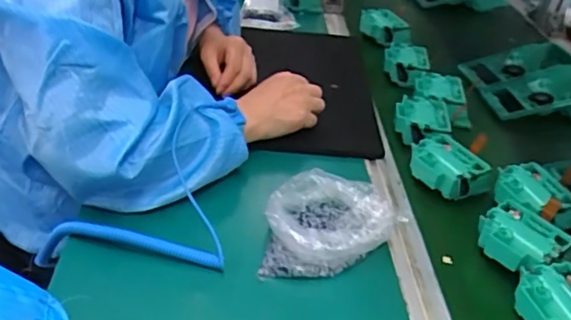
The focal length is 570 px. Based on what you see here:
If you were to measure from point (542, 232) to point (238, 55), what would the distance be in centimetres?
40.6

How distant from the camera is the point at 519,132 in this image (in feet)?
2.772

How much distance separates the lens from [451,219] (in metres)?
0.615

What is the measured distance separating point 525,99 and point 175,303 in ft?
2.046

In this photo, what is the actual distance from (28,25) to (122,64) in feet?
0.271

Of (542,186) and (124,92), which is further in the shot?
(542,186)

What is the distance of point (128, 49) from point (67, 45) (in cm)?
6.5

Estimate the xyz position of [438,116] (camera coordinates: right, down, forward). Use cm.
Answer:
(19.8, -5.7, 73.6)

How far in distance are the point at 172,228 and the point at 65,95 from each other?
0.156 metres

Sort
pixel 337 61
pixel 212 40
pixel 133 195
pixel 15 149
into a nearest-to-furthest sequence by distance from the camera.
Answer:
pixel 133 195
pixel 15 149
pixel 212 40
pixel 337 61

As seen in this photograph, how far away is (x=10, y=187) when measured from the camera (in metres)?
0.651

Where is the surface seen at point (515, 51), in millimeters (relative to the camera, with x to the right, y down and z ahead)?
(395, -187, 973)

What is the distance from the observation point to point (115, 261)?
0.509 meters

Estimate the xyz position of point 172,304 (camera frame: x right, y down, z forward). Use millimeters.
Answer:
(-99, 125, 491)

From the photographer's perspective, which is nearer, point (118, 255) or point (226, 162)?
point (118, 255)

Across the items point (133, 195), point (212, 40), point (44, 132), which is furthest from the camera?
point (212, 40)

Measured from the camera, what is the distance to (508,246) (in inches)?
21.13

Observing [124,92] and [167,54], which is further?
[167,54]

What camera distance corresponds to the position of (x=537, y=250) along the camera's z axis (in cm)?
52.5

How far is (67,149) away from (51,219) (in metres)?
0.201

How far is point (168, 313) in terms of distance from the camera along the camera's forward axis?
1.597 feet

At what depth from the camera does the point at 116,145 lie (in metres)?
0.498

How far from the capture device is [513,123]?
841 millimetres
